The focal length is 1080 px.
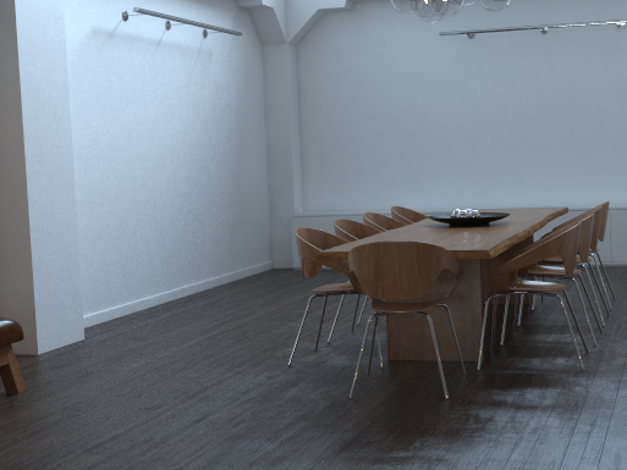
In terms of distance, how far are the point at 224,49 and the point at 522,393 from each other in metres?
6.66

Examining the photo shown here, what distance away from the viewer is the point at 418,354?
6.65 metres

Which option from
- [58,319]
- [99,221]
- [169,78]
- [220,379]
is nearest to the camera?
[220,379]

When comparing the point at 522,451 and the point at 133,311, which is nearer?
the point at 522,451

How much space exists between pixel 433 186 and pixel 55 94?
5.39m

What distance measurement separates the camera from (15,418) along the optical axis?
5.69 meters

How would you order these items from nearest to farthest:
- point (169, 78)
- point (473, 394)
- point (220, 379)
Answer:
point (473, 394) → point (220, 379) → point (169, 78)

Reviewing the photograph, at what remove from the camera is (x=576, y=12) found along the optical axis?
11.5 meters

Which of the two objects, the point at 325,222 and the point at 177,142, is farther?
the point at 325,222

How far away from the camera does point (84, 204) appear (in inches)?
343

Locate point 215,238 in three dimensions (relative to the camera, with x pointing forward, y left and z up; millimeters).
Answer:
(11058, 986, -38)

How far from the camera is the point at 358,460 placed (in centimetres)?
457

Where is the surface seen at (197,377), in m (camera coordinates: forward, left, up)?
(6.48, 0.69, -0.85)

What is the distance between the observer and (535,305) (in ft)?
28.5

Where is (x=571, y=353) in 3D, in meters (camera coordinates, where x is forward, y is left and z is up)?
(6.65, -1.60, -0.74)

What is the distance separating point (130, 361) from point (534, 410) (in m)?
2.92

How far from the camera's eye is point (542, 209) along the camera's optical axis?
9.13 meters

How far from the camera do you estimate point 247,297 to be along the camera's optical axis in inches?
396

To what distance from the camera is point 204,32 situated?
10879 millimetres

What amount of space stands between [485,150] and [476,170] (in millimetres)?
242

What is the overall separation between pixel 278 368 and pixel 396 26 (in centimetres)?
642

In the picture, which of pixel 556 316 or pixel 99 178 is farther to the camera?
pixel 99 178

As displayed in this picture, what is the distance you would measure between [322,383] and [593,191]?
6332mm
